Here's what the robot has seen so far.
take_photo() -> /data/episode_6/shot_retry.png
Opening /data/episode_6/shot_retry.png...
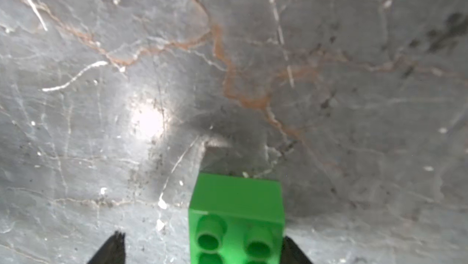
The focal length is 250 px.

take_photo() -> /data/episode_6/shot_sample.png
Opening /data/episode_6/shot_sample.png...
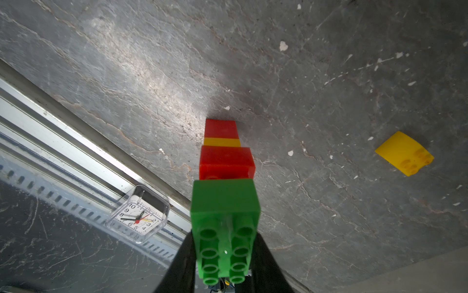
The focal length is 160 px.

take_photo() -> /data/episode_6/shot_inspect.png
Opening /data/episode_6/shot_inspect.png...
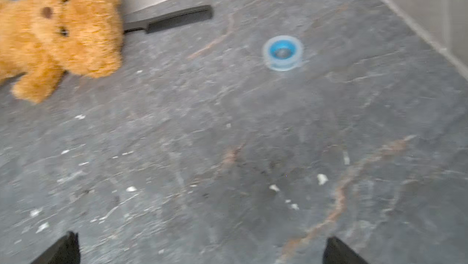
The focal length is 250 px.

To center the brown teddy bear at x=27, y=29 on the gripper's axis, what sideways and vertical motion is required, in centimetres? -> Left: 28 cm / up: 1 cm
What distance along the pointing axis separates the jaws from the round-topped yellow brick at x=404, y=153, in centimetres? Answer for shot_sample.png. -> About 11 cm
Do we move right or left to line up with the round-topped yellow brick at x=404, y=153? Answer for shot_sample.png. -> Right
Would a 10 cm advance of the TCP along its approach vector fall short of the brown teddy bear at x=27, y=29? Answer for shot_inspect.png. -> Yes
